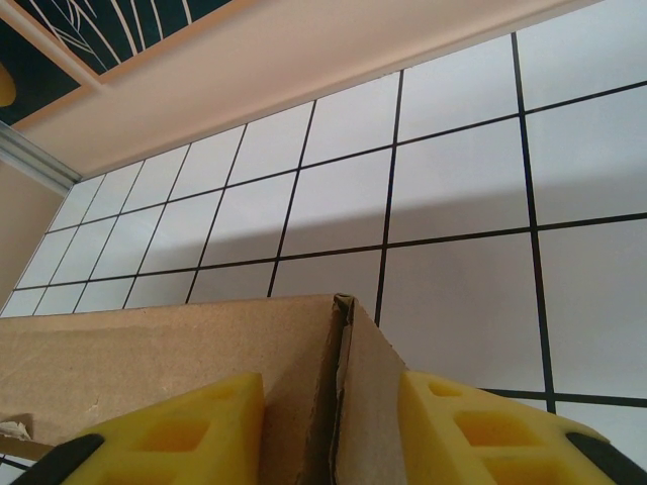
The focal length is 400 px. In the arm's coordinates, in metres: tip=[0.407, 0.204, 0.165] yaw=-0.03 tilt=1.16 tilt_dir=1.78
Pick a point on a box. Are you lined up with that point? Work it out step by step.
Box: at (75, 371)
Spot straight below the gripper: (332, 394)
Error right in the picture ≈ -0.098 m
Error up in the picture ≈ 0.020 m
Picture right, in the arm's axes = (cos(yaw), sin(yaw)) = (cos(-0.03), sin(-0.03)) = (1.000, -0.030)
Picture up, in the arm's axes = (-sin(yaw), cos(yaw)) = (0.030, 1.000)
Move = error right × picture right + error up × picture up = -0.098 × (1.000, -0.030) + 0.020 × (0.030, 1.000) = (-0.097, 0.023) m
Target = tip + move = (0.407, 0.204) + (-0.097, 0.023) = (0.310, 0.227) m
Length of the move = √((-0.097)² + 0.023²) = 0.100 m
Lined up (within 0.02 m)? 0.100 ≥ 0.02, so no
